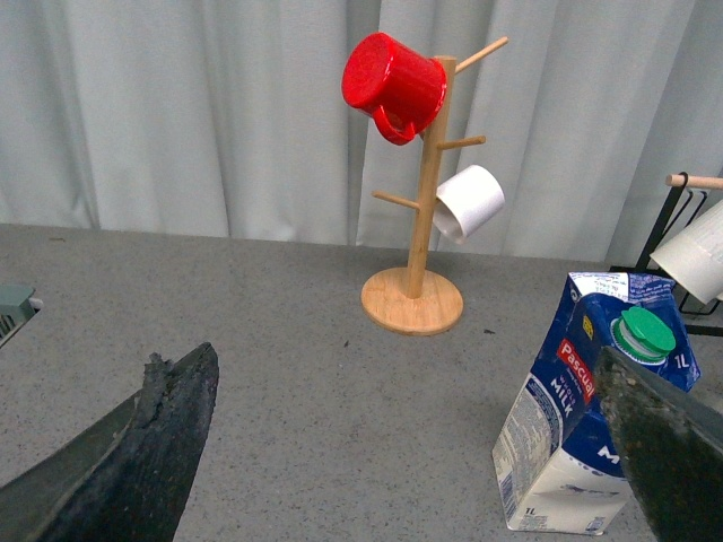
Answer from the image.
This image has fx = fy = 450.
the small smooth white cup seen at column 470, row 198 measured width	8.5 cm
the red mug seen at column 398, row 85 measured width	9.2 cm
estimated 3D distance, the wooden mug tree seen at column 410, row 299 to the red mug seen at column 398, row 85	27.1 cm
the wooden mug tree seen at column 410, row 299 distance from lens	56.8 cm
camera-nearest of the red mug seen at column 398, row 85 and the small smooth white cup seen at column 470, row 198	The red mug
